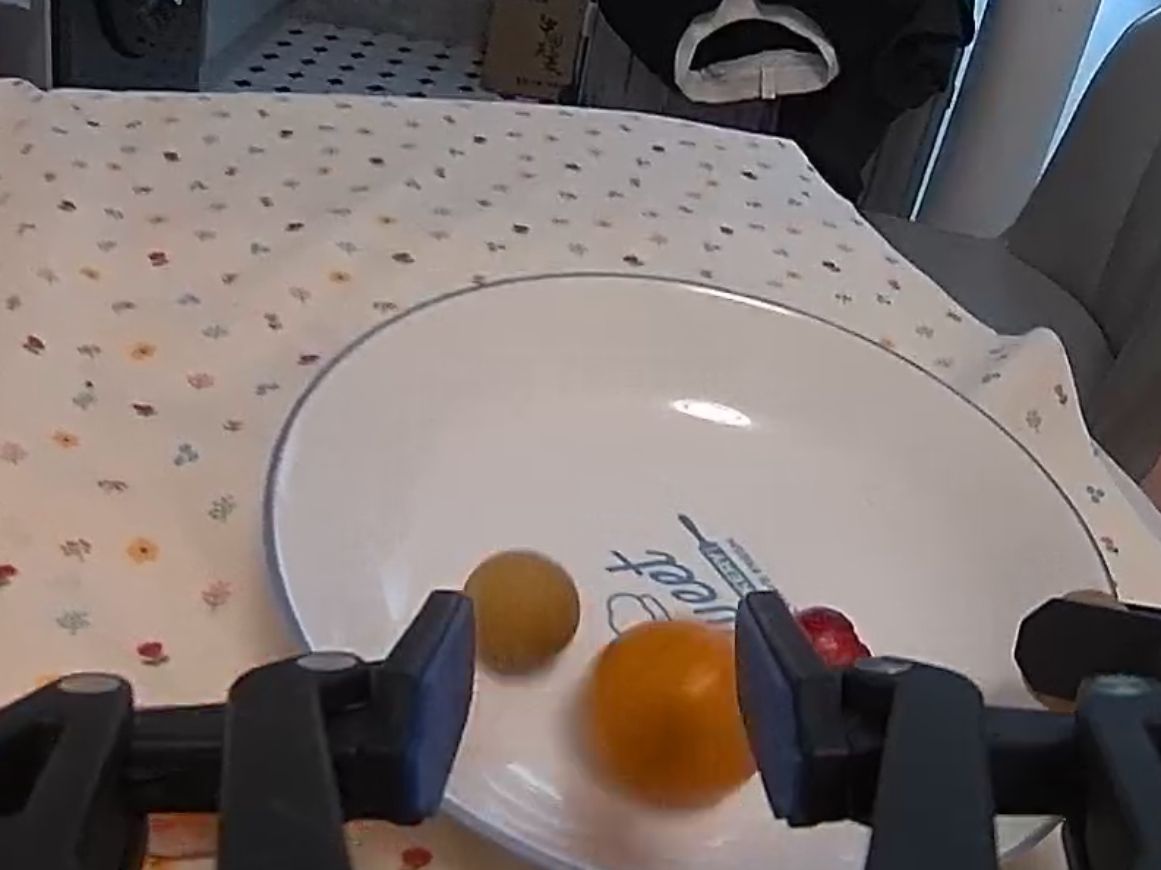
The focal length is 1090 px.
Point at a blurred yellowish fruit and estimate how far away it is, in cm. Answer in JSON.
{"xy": [523, 611], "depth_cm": 23.3}
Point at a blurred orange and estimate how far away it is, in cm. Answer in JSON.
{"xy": [674, 714], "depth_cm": 20.5}
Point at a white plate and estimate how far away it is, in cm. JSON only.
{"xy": [696, 406], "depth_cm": 32.1}
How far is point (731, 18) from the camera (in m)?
1.15
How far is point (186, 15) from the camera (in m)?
1.94
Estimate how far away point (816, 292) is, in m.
0.42
